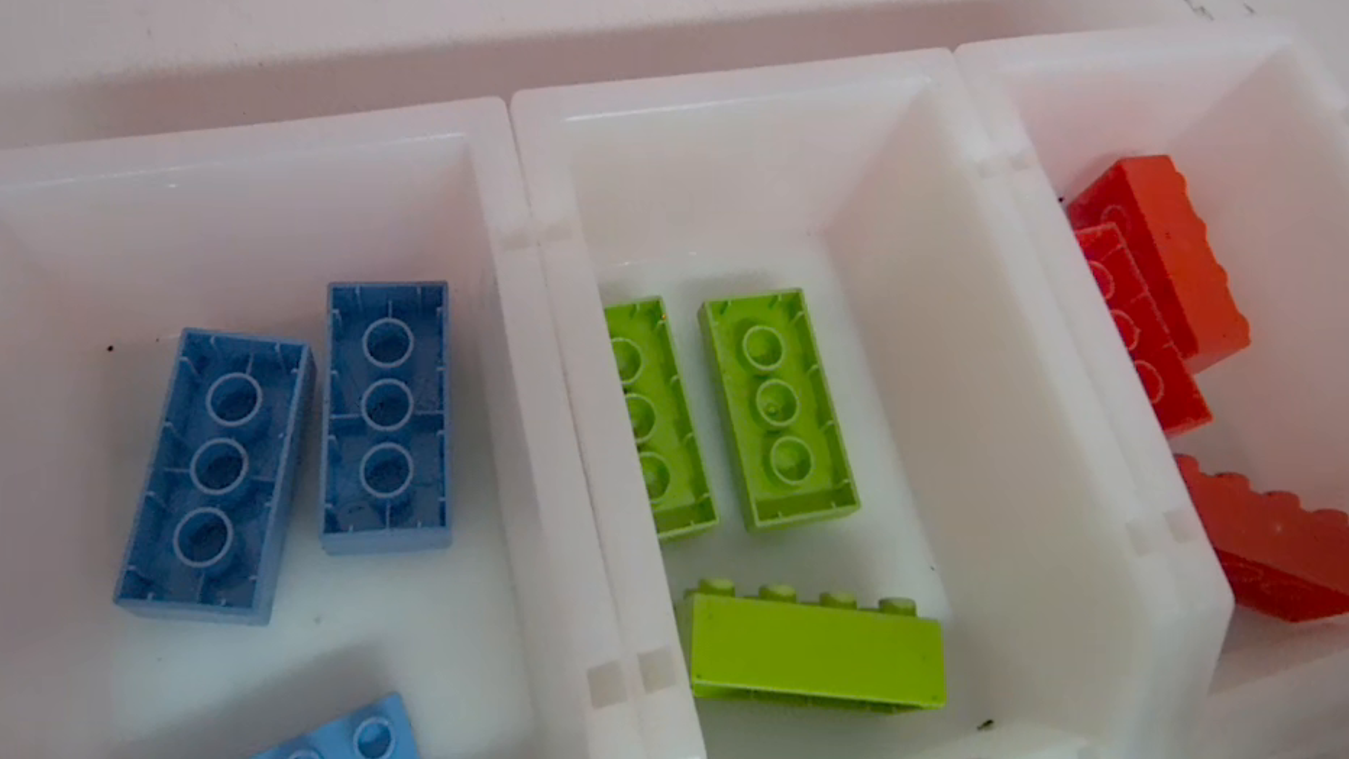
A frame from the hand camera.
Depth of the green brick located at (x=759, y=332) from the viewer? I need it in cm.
29.1 cm.

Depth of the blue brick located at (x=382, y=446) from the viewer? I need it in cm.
24.2 cm.

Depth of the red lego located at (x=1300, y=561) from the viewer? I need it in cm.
26.9 cm.

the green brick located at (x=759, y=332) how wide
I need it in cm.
3.2 cm.

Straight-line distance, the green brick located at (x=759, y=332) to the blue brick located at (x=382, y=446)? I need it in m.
0.114 m.

